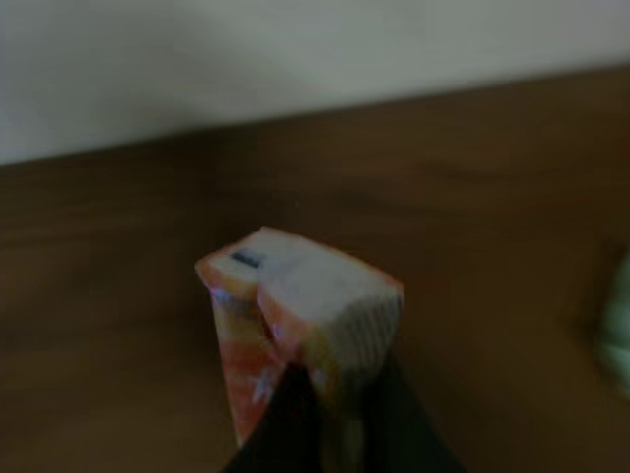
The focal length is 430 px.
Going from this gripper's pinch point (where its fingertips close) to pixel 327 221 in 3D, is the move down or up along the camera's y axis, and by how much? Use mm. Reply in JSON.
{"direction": "up", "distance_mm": 45}

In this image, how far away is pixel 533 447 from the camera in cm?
26.9

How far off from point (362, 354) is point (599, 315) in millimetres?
322

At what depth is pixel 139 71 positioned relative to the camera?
0.24 metres

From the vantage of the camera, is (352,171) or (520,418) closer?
(520,418)

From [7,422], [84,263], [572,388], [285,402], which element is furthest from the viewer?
[572,388]

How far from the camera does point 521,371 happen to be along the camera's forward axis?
0.29 metres

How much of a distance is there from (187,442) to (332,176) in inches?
7.84

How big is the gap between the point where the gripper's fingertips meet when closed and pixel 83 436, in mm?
194

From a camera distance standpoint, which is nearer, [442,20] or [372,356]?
[372,356]

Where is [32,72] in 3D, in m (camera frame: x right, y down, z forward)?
(-0.142, -0.082, 0.220)

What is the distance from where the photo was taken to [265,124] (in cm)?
33.2

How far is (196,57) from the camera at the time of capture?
0.820 feet

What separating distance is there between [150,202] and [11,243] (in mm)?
80

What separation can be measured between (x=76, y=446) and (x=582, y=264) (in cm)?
37.1

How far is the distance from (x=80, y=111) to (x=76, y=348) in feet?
0.45

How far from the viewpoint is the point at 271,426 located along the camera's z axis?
0.06 m

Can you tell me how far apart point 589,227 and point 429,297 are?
17.5 centimetres

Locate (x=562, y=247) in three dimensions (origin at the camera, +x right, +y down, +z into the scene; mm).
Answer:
(205, 9, 341)

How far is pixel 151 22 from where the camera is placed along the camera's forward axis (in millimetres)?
219

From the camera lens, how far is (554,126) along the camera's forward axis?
1.316 feet

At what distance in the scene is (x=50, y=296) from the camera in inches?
9.89

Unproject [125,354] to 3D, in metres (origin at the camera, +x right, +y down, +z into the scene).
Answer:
(-0.107, 0.066, 0.246)

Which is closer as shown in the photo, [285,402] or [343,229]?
[285,402]

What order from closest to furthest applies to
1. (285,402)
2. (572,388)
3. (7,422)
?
1. (285,402)
2. (7,422)
3. (572,388)

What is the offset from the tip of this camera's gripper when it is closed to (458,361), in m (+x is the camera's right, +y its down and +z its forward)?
(0.093, 0.051, 0.189)

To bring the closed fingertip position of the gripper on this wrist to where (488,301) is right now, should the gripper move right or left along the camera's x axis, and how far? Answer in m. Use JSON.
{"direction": "right", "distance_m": 0.124}
